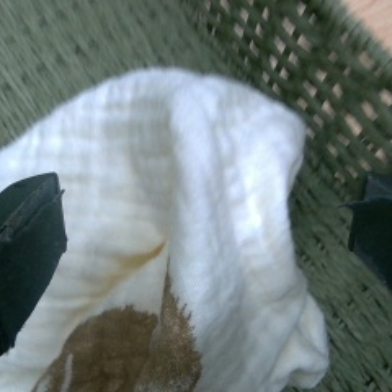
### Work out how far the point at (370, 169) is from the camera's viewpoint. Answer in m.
About 0.141 meters.

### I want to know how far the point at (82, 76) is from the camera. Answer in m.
About 0.173 meters.

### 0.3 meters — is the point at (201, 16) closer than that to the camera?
Yes.

